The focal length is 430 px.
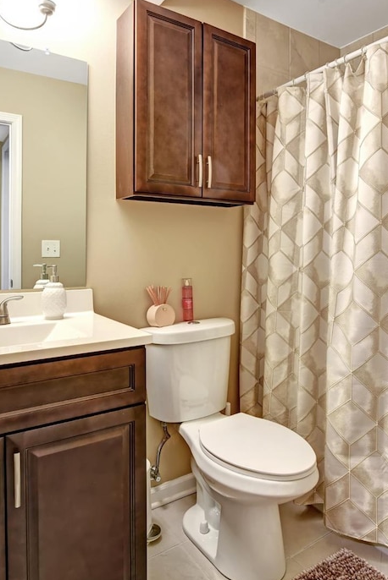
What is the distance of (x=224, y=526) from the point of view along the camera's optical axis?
1.63 meters

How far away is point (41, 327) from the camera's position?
1.51 m

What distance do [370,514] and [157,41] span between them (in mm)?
2001

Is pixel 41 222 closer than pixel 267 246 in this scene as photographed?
Yes

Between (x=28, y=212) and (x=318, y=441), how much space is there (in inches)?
61.4

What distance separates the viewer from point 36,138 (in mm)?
1611

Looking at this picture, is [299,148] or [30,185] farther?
[299,148]

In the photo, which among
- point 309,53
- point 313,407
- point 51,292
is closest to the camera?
point 51,292

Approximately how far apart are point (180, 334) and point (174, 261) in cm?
40

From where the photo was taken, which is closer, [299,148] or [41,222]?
[41,222]

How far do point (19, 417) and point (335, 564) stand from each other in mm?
1309

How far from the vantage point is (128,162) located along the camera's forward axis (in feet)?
5.45

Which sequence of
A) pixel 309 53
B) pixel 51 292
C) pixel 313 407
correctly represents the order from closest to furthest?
pixel 51 292, pixel 313 407, pixel 309 53

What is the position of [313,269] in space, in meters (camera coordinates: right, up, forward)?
(0.53, 0.10, 1.89)

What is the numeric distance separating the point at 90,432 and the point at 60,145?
1070 mm

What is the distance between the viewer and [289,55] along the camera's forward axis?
229 cm

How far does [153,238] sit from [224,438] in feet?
2.92

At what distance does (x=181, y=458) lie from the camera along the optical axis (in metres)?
2.12

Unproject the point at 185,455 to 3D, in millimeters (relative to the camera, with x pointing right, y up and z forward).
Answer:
(-40, -786, 2130)

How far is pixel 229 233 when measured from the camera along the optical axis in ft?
7.20

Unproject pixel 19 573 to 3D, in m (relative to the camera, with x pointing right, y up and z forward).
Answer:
(-0.45, -0.72, 1.18)

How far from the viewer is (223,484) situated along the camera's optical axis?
1497 millimetres

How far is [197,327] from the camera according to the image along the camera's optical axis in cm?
184
